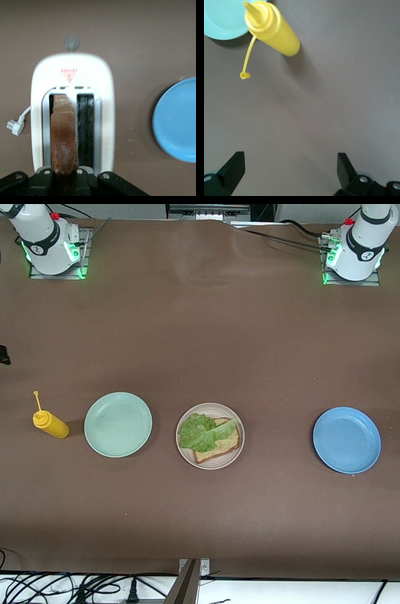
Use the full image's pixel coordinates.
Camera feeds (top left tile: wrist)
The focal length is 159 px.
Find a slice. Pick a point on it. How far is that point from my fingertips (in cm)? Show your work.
Where the fingertips would meet: pixel (67, 159), depth ~ 16.4 cm
Slice: pixel (63, 139), depth ~ 11.1 cm
Forward = object depth - fingertip depth = 11.1 - 16.4 = -5.3 cm
Right of the fingertips ~ 0.1 cm
Down from the fingertips ~ -3.5 cm
Total distance = sqrt(forward**2 + right**2 + down**2) = sqrt((-5.3)**2 + 0.1**2 + (-3.5)**2) = 6.4 cm
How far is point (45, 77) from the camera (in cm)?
22.9
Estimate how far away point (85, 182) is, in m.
0.101
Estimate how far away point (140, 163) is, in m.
0.399
